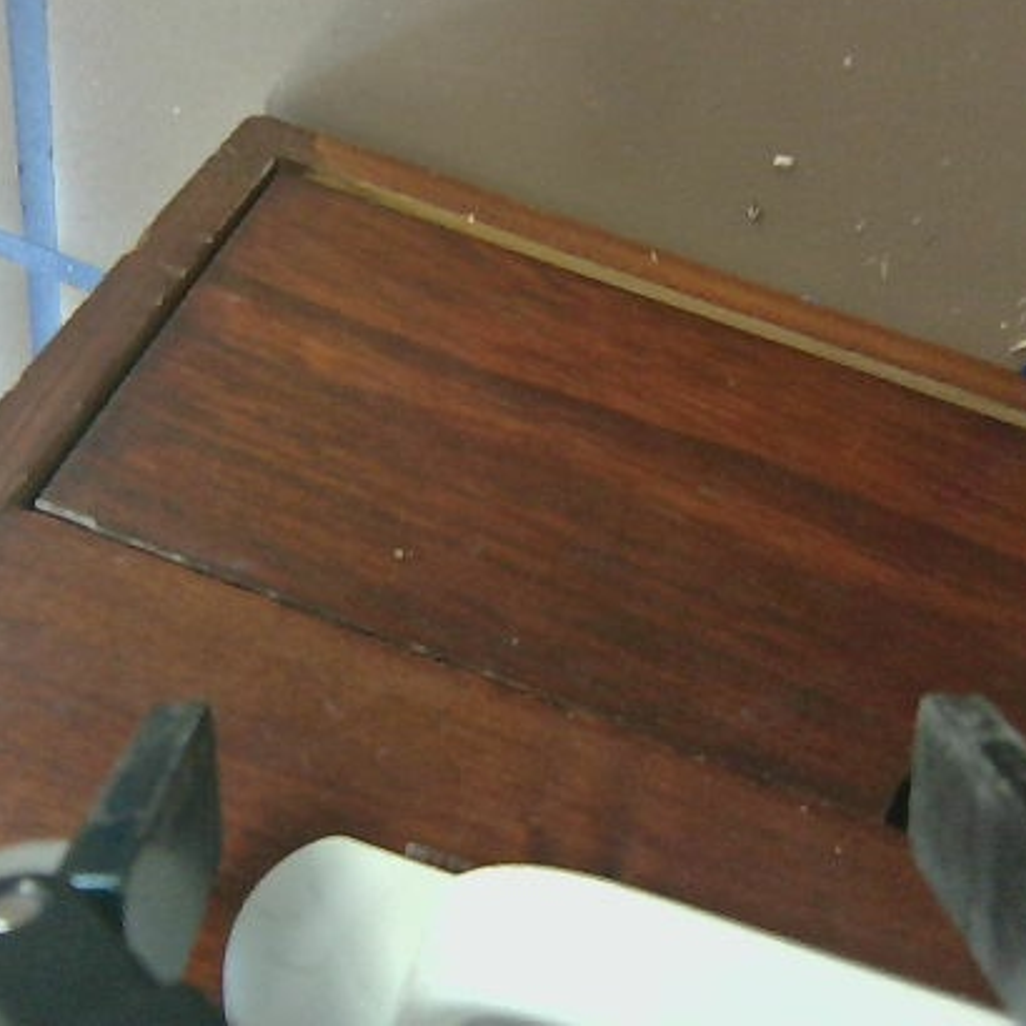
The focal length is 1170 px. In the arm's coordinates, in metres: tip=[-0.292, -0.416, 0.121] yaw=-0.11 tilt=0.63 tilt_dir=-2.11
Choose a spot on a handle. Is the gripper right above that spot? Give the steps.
Handle: pixel (486, 937)
Going straight down, the gripper lands at: (713, 205)
Gap right in the image ≈ -0.004 m
Gap up in the image ≈ -0.019 m
Image right, in the arm's axes = (cos(yaw), sin(yaw)) = (cos(-0.11), sin(-0.11)) = (0.994, -0.110)
Image up, in the arm's axes = (-sin(yaw), cos(yaw)) = (0.110, 0.994)
Move = gap right × image right + gap up × image up = -0.004 × (0.994, -0.110) + (-0.019) × (0.110, 0.994) = (-0.006, -0.018) m
New position = tip + move = (-0.292, -0.416) + (-0.006, -0.018) = (-0.298, -0.434) m
Distance to move = √((-0.006)² + (-0.018)²) = 0.019 m
Lined up (within 0.02 m)? 0.019 < 0.02, so yes
